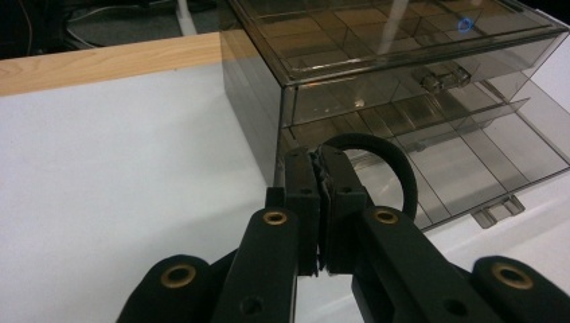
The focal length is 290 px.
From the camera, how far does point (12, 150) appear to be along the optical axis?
23.2 cm

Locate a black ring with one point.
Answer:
[387, 166]

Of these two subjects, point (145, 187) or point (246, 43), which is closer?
point (246, 43)

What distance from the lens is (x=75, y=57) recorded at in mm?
341

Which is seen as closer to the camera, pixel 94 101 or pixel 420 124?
pixel 420 124

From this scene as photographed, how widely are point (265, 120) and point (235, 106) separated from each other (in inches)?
3.45

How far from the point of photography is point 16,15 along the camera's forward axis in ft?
3.39

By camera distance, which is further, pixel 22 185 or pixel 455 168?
pixel 455 168

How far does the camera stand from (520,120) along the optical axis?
9.76 inches

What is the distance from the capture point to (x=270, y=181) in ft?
0.70

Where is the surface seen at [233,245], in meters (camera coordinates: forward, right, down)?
(0.200, -0.036, 0.057)

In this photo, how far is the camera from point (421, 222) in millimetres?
223

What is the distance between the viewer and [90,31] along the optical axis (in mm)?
1493

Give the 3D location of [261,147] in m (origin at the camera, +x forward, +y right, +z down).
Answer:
(0.216, -0.017, -0.011)

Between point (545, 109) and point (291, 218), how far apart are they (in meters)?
0.27

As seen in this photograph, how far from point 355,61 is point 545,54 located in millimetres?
179

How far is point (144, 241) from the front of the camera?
0.20 metres

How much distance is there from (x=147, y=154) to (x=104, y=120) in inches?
2.32
